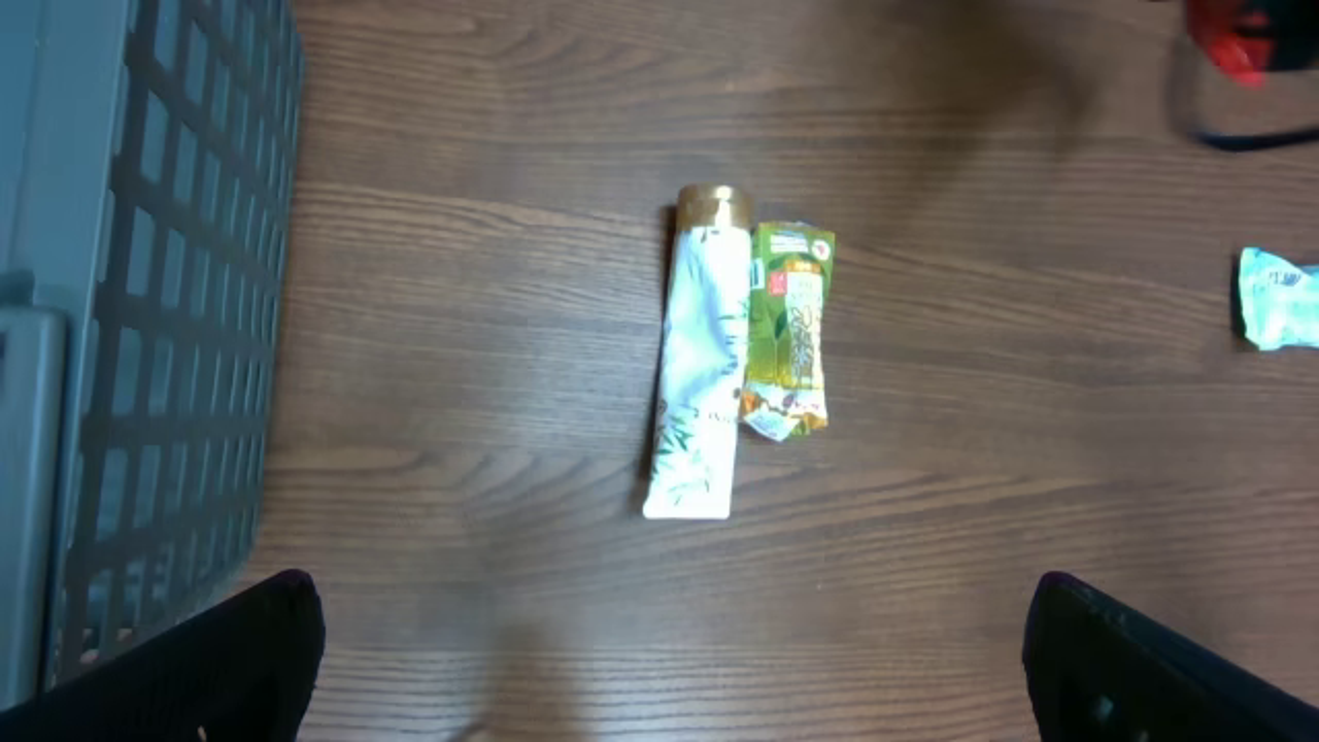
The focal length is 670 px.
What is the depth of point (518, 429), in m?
0.429
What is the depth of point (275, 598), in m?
0.086
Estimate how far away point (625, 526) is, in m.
0.439
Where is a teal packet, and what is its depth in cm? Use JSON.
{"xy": [1274, 285], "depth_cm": 54.4}
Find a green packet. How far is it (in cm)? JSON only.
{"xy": [786, 413], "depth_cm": 41.9}
